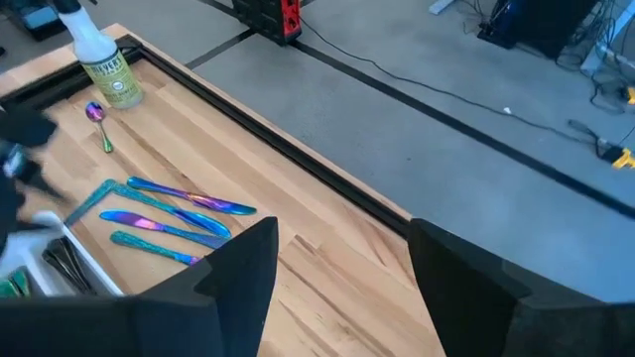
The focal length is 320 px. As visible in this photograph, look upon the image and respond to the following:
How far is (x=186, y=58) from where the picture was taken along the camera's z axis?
6.387ft

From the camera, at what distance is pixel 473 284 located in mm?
71

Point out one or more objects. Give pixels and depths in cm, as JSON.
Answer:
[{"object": "small spoon", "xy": [96, 113], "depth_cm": 63.7}]

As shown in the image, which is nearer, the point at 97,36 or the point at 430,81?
the point at 97,36

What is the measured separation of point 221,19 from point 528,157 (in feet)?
6.69

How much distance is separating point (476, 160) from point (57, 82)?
155.9cm

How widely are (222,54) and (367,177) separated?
1.21 m

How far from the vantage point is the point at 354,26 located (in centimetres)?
214.4

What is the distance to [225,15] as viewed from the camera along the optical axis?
2.22m

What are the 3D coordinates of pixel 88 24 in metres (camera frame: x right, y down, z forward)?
(-0.377, -0.253, 0.530)

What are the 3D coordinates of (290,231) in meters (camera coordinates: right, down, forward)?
(-0.040, 0.084, 0.495)

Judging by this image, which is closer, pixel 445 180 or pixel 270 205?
pixel 270 205

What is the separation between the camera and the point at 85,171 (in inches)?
22.13

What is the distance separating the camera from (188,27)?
7.001 ft

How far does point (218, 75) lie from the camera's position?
72.92 inches

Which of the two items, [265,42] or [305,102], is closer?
[305,102]

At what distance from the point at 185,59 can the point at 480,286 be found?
7.136 ft

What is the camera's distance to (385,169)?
4.880 feet
